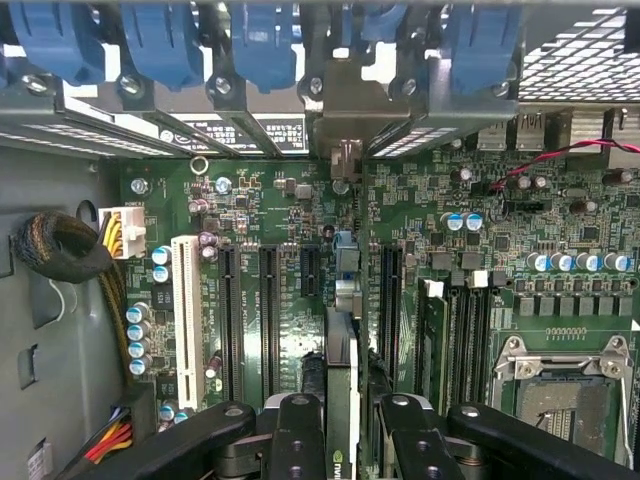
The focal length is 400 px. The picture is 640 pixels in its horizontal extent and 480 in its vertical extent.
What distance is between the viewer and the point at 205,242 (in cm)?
19.0

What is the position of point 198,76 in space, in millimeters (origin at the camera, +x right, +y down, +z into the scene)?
(-24, -34, 79)

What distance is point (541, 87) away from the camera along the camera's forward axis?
0.14 m

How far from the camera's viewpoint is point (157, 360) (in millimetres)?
204

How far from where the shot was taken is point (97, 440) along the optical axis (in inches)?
6.70

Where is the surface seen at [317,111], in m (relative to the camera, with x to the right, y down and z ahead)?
(0.000, -0.030, 0.090)

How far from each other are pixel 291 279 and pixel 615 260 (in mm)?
163

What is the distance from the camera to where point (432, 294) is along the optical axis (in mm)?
186

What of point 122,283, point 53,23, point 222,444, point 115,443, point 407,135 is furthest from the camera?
point 122,283

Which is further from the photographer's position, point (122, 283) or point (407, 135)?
point (122, 283)

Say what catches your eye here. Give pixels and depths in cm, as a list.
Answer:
- motherboard (291, 199): 19.7 cm
- gpu (340, 400): 12.2 cm

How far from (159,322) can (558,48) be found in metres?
0.20

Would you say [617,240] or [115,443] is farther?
[617,240]

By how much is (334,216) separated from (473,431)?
123 millimetres

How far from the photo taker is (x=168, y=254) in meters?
0.19

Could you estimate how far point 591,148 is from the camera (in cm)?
16.8

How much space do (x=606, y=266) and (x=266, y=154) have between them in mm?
183

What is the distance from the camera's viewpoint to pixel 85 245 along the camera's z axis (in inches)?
6.11
